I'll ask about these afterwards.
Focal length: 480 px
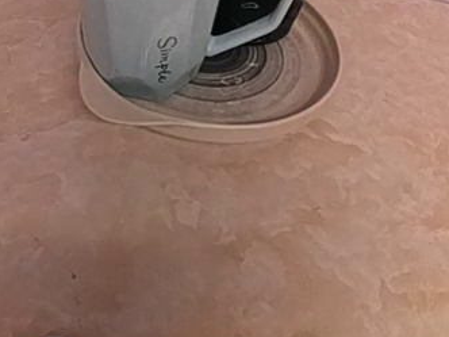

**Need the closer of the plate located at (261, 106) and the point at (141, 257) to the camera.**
the point at (141, 257)

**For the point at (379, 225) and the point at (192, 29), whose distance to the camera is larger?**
the point at (379, 225)

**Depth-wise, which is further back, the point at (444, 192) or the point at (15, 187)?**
the point at (444, 192)

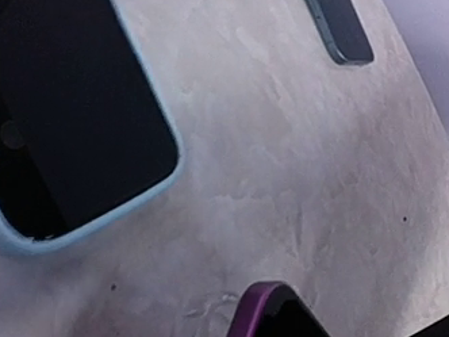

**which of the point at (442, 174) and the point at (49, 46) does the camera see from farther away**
the point at (442, 174)

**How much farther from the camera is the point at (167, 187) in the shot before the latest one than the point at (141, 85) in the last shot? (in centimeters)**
11.2 cm

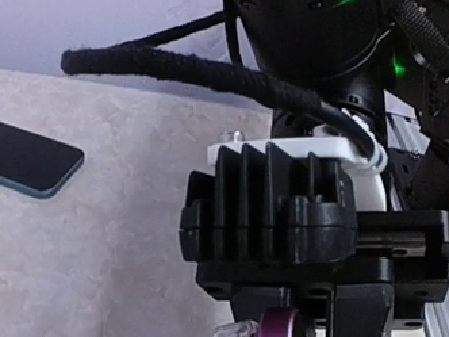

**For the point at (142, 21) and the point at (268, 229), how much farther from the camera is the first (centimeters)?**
49.0 cm

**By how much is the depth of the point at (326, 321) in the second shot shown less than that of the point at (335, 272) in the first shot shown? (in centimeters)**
4.0 cm

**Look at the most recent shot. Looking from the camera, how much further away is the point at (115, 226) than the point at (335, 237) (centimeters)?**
25.8 cm

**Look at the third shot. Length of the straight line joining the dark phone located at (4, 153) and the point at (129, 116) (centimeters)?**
14.6 cm

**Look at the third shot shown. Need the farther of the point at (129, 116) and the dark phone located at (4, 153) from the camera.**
the point at (129, 116)

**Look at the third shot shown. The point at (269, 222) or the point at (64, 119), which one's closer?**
the point at (269, 222)

